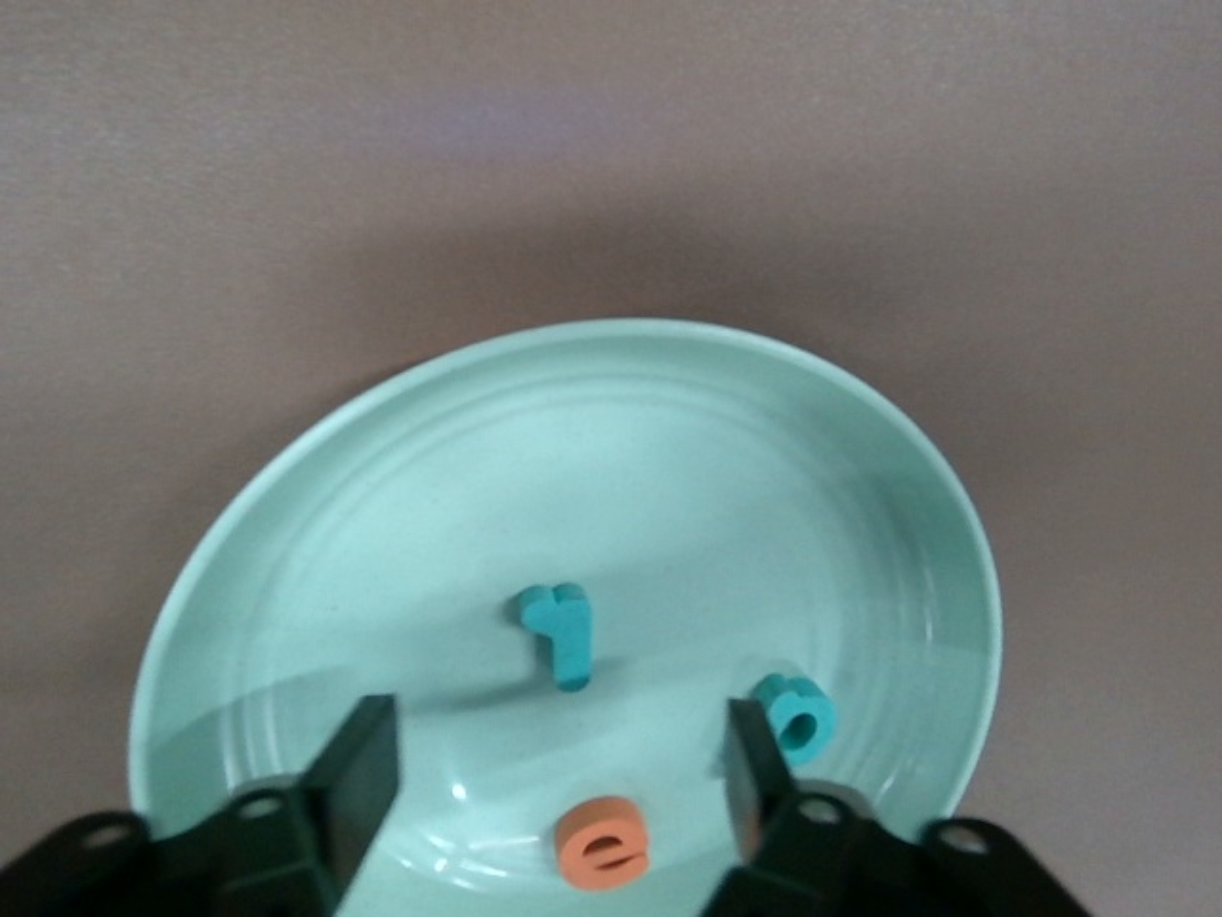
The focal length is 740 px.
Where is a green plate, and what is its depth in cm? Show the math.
Pixel: (669, 480)
Endpoints: (159, 618), (999, 618)
Apparent span = 999 − 159 = 840 px
Real span ≈ 18.5 cm
Depth = focal length × real span / apparent span = 740 × 18.5 / 840 = 16.3 cm
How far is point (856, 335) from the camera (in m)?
0.180
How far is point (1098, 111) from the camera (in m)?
0.176
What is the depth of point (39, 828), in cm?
17.4
